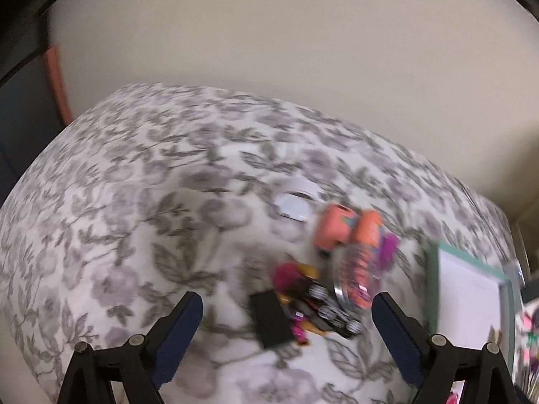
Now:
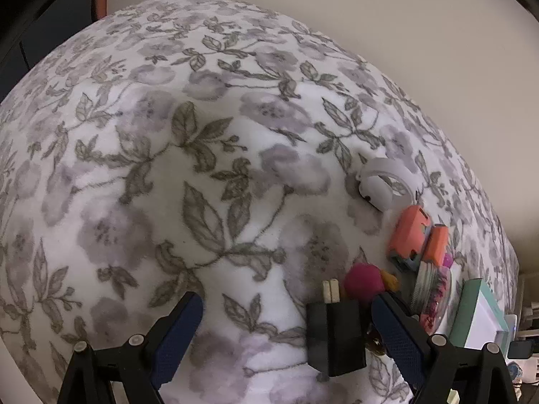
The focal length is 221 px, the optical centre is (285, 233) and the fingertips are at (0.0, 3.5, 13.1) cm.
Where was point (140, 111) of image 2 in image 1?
[116, 202]
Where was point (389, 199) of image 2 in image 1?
[306, 209]
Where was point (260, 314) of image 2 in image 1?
[215, 318]
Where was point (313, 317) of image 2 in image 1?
[257, 314]
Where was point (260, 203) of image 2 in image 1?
[203, 244]
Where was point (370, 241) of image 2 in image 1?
[295, 246]
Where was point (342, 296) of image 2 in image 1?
[275, 294]
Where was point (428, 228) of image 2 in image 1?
[353, 218]
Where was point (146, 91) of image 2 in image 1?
[117, 187]
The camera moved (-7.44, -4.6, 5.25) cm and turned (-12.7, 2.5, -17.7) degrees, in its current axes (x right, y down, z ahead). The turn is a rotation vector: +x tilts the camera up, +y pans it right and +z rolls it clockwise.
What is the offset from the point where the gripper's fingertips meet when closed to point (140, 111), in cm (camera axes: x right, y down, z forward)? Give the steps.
In image 1: (116, 202)
Lens distortion: too large to triangulate
Depth by eye ≈ 15.5 cm
Right of the camera ≈ -14.1 cm
Down from the camera ≈ -11.8 cm
Offset = (right, down, depth) - fingertips = (-14.1, -11.8, 15.5) - (0.0, 3.5, 13.1) = (-14.1, -15.3, 2.4) cm
Would closing now pinch that exact spot? no
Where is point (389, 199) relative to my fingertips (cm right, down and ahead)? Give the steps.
In image 1: (306, 209)
Lens distortion: too large to triangulate
Depth by eye ≈ 20.7 cm
Right of the camera ≈ 10.6 cm
Down from the camera ≈ -3.6 cm
Offset = (right, down, depth) - fingertips = (10.6, -3.6, 20.7) - (0.0, 3.5, 13.1) = (10.6, -7.1, 7.6) cm
Would closing now pinch that exact spot? no
